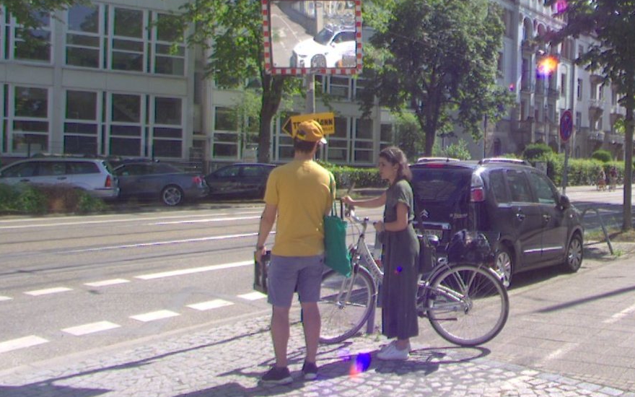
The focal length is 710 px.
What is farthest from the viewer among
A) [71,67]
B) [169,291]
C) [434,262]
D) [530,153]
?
[530,153]

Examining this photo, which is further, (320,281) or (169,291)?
(169,291)

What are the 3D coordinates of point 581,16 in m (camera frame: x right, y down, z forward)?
(5.67, -3.78, 14.46)

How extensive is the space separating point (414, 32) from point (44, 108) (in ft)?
62.1

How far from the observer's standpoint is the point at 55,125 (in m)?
32.9

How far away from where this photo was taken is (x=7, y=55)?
32.1 meters

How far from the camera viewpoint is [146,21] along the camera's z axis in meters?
34.0

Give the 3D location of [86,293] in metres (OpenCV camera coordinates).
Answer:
(-2.52, 1.01, 8.64)

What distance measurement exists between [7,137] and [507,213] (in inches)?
1105

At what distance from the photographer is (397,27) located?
122 feet

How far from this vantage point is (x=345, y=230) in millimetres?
5080

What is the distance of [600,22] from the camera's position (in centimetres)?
1485

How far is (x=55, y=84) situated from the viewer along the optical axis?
1290 inches

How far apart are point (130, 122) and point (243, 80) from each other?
5.38 m

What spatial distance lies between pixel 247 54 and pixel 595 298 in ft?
78.7

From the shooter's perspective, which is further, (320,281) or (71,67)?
(71,67)

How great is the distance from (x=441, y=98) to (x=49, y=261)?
3303 cm

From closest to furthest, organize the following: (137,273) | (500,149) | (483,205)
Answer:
(483,205)
(137,273)
(500,149)

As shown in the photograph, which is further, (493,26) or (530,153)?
(530,153)

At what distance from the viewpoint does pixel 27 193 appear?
790 inches

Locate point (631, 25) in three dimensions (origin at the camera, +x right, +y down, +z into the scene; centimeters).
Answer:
(670, -356, 1416)

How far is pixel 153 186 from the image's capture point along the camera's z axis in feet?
79.6

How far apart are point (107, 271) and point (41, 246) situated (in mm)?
3023
